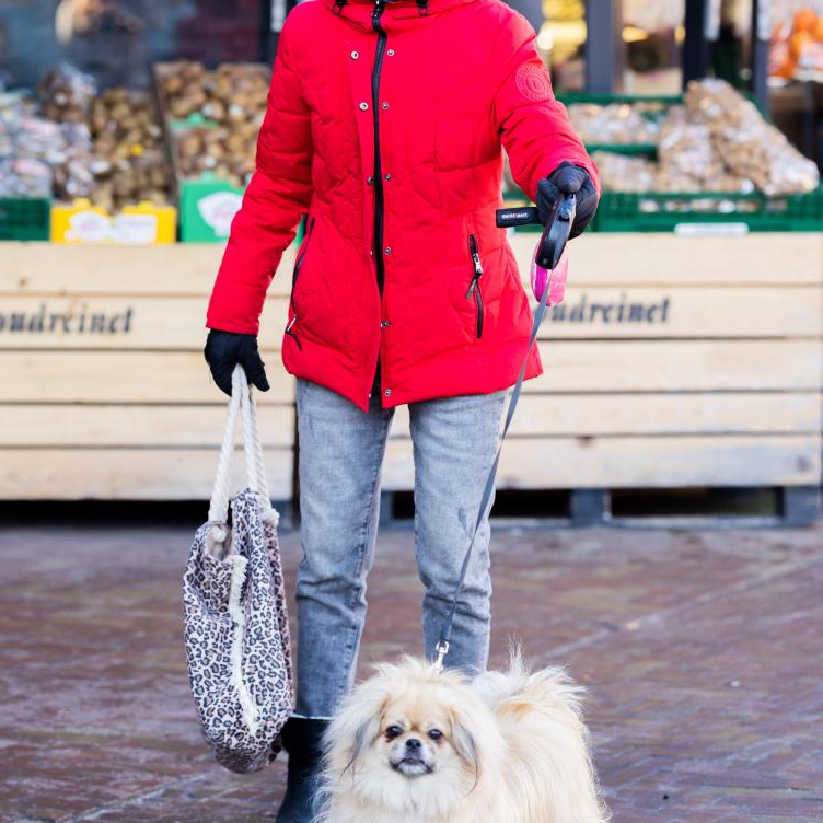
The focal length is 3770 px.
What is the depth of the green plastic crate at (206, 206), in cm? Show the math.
Opposite edges: (211, 176), (211, 243)
Real span ≈ 28.0 cm
Apparent span = 243 − 176 = 67 px
Distance from the camera = focal length × real span / apparent span = 3770 × 28.0 / 67 = 1575.5 cm
